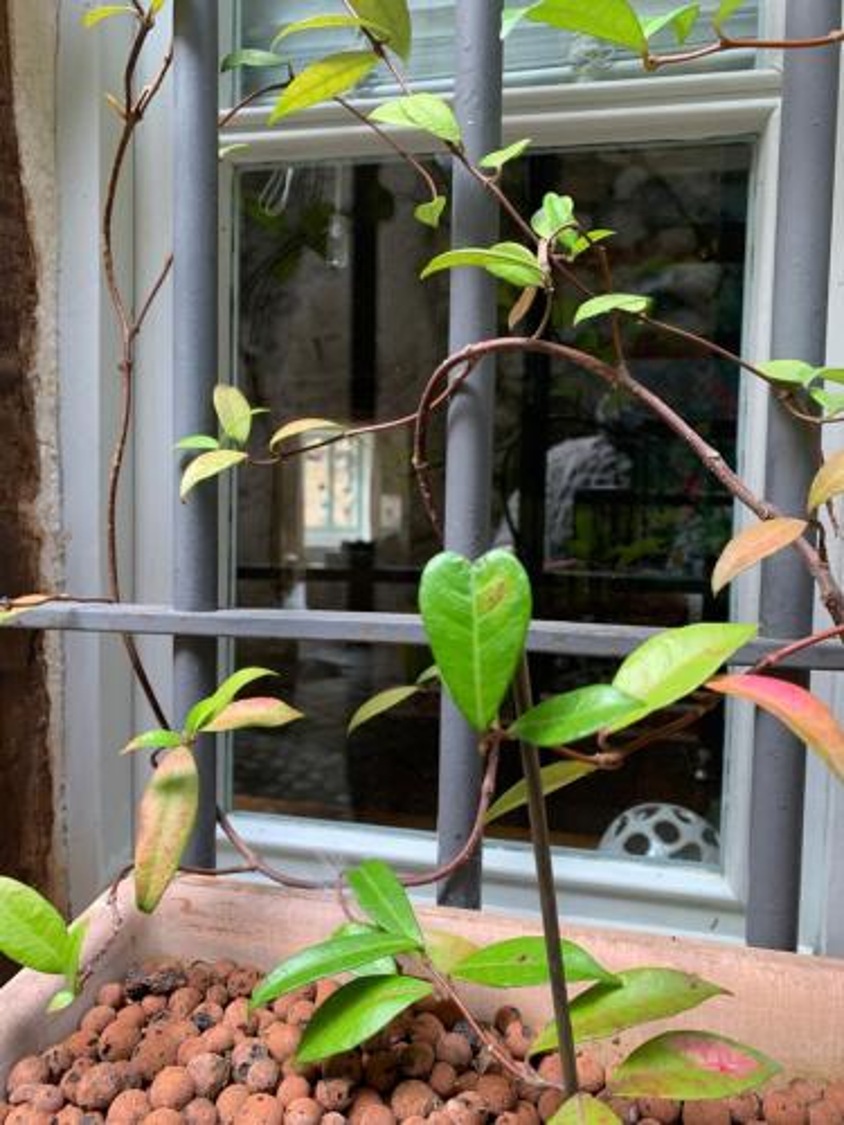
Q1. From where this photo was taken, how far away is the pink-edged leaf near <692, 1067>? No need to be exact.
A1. 54 centimeters

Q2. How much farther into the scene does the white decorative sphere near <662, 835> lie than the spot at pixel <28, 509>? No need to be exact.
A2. 16 centimeters

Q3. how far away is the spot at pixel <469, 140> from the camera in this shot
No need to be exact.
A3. 72 centimeters

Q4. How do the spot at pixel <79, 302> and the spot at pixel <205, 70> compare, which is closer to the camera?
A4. the spot at pixel <205, 70>

